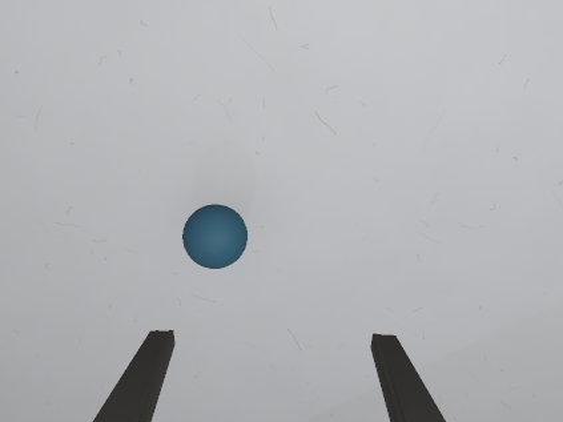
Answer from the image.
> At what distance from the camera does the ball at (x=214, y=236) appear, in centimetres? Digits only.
24.8
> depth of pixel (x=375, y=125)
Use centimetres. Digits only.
26.0
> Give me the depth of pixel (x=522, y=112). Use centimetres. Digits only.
25.9
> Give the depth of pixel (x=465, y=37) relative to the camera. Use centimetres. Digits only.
23.8
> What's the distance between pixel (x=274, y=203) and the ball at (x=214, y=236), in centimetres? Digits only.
5.5
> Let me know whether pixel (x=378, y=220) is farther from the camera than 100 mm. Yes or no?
yes
